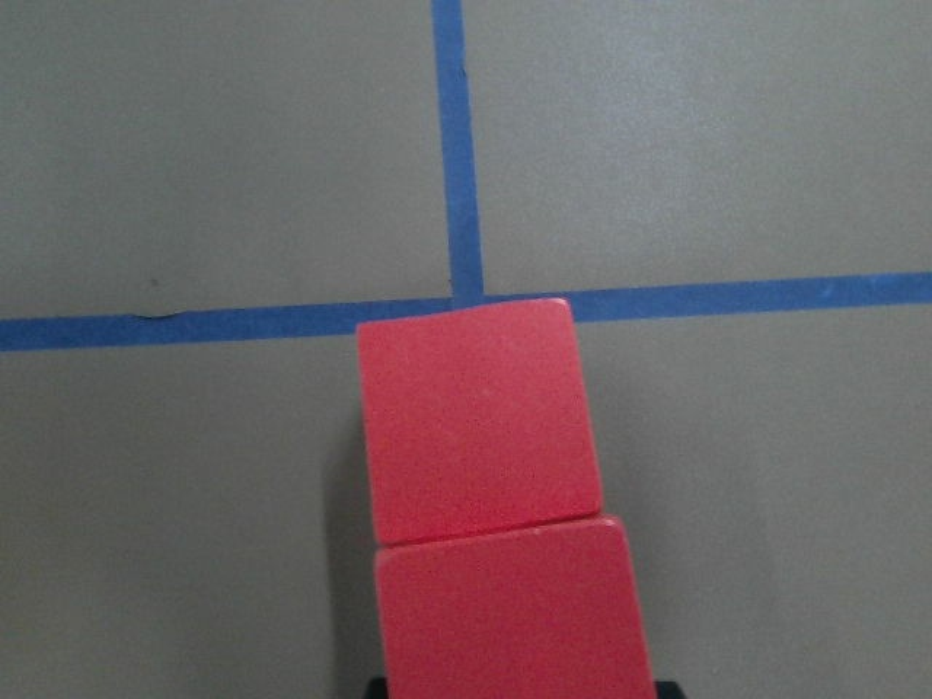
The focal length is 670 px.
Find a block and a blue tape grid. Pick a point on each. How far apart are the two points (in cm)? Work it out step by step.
Block: at (481, 444), depth: about 14.8 cm
Blue tape grid: at (862, 290), depth: about 20.6 cm
Difference across the image: about 12.5 cm
Depth difference = 20.6 - 14.8 = 5.8 cm
Straight-line distance = sqrt(difference across the image^2 + depth difference^2) = sqrt(12.5^2 + 5.8^2) = 13.8 cm
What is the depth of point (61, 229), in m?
0.21
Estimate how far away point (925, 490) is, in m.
0.20
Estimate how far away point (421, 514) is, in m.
0.14
